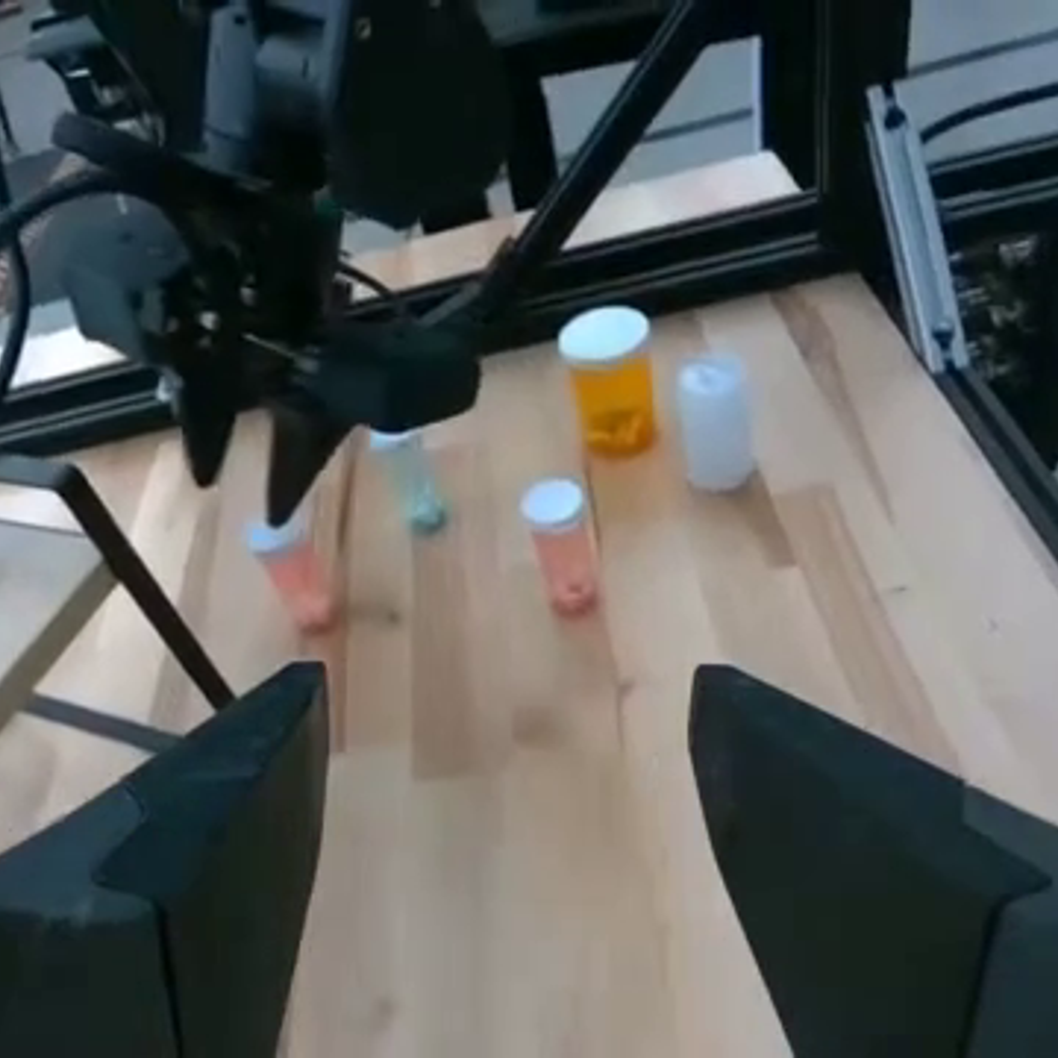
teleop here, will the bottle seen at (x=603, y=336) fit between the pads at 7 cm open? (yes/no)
Yes.

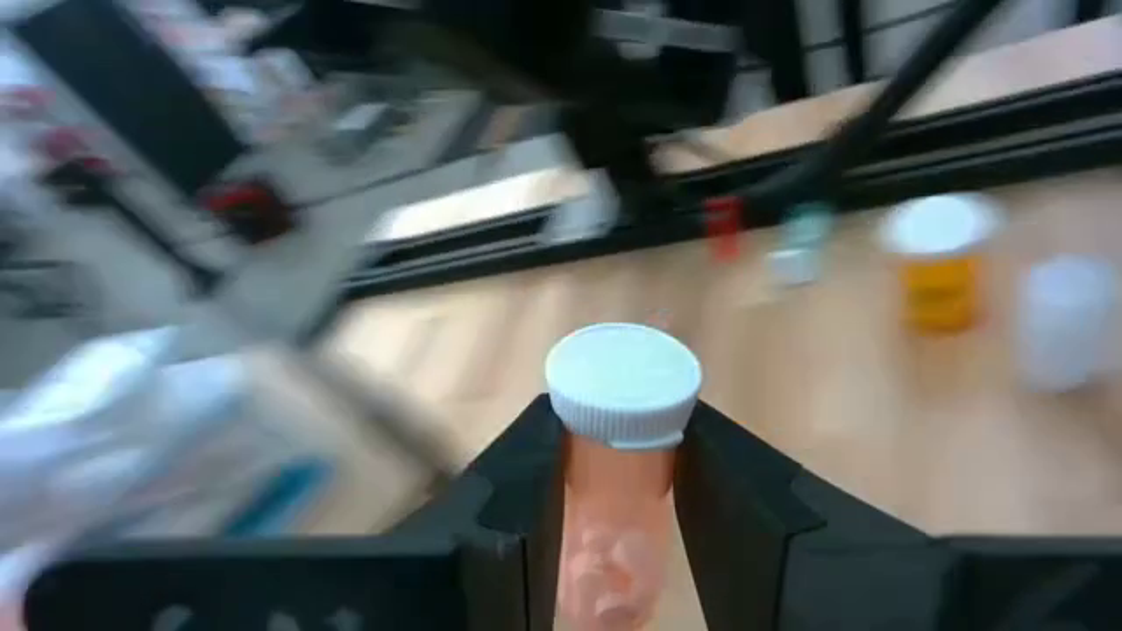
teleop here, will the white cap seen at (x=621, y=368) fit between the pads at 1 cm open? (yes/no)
No.

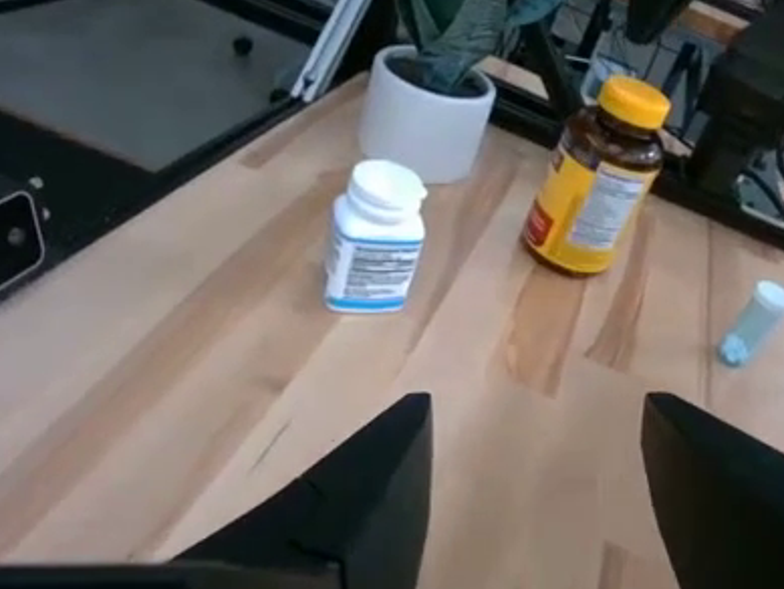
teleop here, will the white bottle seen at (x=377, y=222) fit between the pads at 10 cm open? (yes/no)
Yes.

